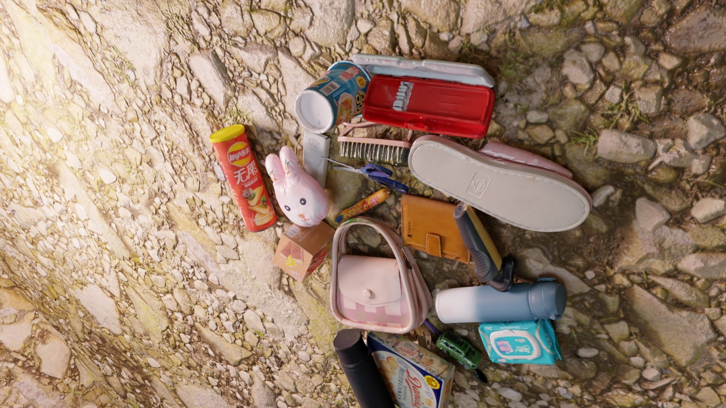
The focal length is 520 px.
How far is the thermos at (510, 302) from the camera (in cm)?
89.0
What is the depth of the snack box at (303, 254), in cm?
105.2
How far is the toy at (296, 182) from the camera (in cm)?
97.8
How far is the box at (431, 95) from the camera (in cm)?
74.4
